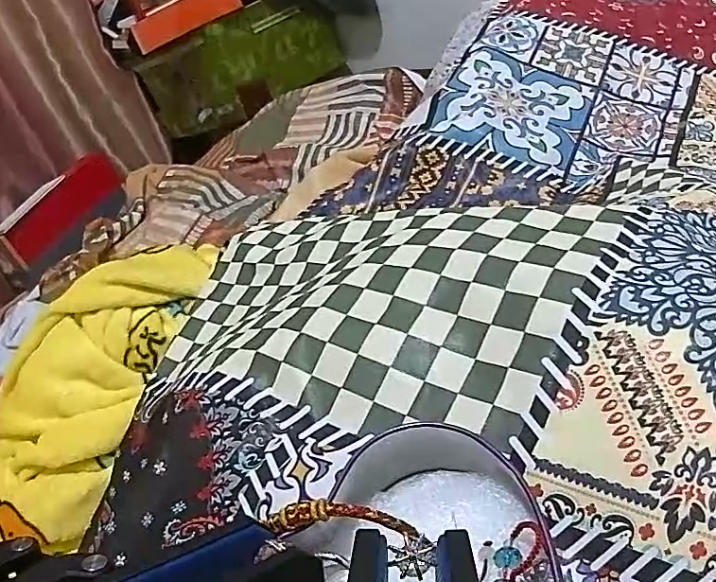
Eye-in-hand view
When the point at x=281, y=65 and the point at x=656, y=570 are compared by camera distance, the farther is the point at x=281, y=65.
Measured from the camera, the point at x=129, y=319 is 45.3 cm away.
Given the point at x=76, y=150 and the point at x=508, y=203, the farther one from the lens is the point at x=76, y=150.
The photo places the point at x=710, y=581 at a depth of 12.5 cm.
